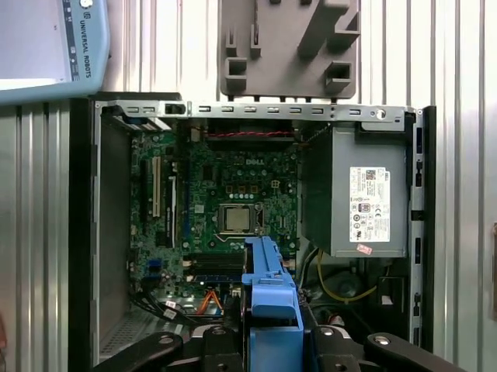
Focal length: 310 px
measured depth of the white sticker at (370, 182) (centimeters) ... 31.6
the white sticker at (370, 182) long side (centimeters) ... 7.6
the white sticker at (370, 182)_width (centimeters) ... 4.2
